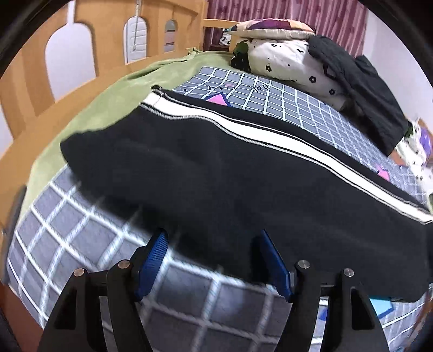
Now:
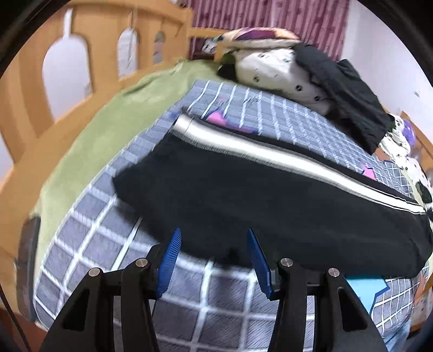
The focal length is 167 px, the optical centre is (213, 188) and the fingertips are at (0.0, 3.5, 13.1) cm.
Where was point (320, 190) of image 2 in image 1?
[327, 183]
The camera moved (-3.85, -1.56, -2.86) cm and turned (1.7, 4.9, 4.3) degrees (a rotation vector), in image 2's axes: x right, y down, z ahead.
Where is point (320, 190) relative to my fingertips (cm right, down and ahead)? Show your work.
In image 1: (327, 183)
Lens distortion: too large to triangulate
Estimated depth ≈ 22.6 cm
Right of the camera ≈ 16.8 cm
Down from the camera ≈ 0.3 cm
Offset = (right, down, depth) − fingertips = (16.8, 0.3, 22.6) − (0.0, 3.5, 13.1) = (16.8, -3.2, 9.5) cm
Would closing now pinch that exact spot? no
